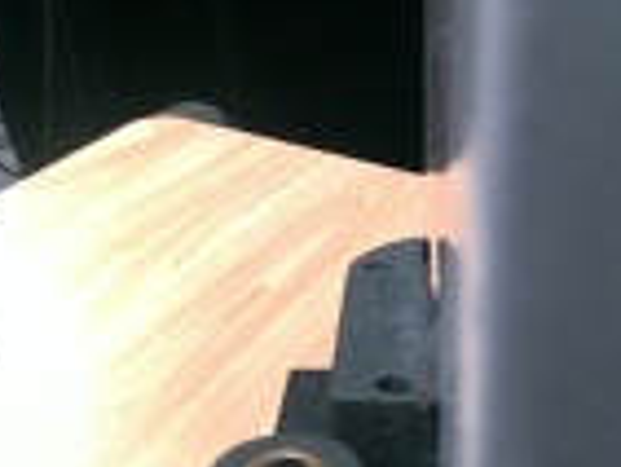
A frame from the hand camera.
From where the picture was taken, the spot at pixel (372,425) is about 10 centimetres away.
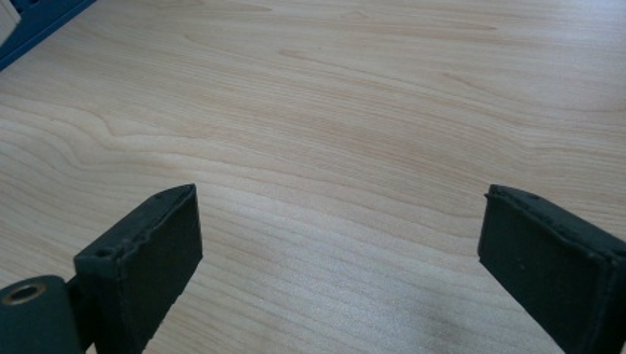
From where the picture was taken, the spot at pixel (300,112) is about 20 centimetres away.
